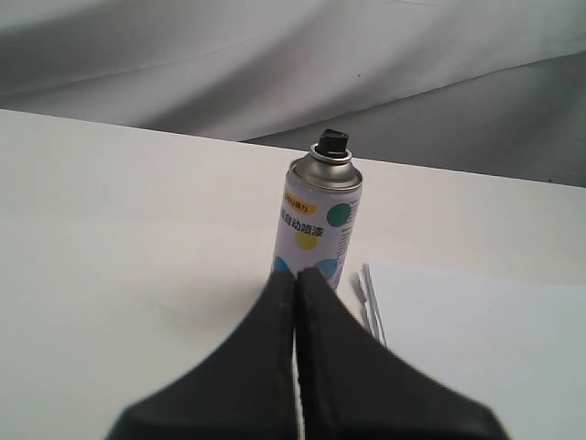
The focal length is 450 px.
1. Let's figure out how wide the black nozzle at pixel 332,142 is.
0.020 m
2. Which one is less deep in the scene, the paper or the black nozzle at pixel 332,142?
The black nozzle
3. Judging from the image, how far is the paper at pixel 501,341 from the black nozzle at pixel 332,142?
0.230 m
4. Can you tell how far the spray can is from the camera?
0.324 m
